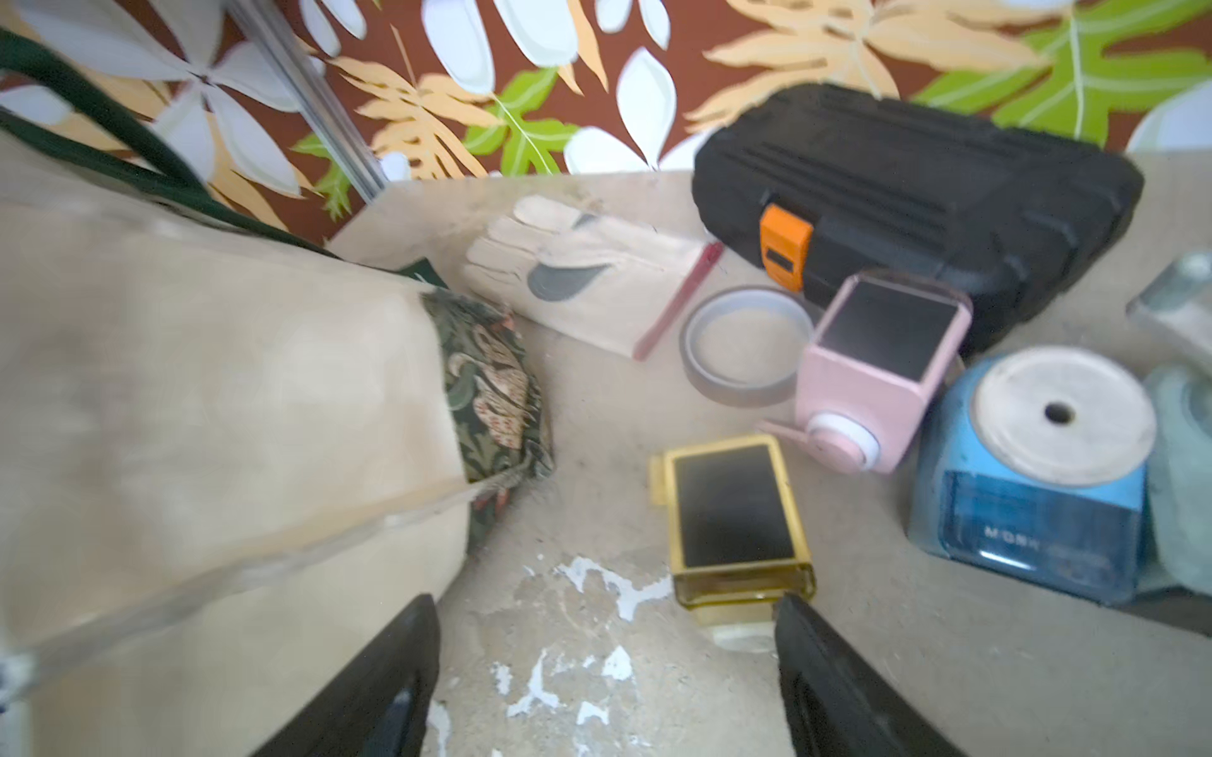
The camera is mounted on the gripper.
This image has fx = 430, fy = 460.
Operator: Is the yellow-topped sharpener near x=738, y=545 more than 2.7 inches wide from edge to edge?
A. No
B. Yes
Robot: A. No
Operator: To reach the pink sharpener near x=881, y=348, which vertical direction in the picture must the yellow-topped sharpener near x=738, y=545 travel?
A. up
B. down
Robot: A. up
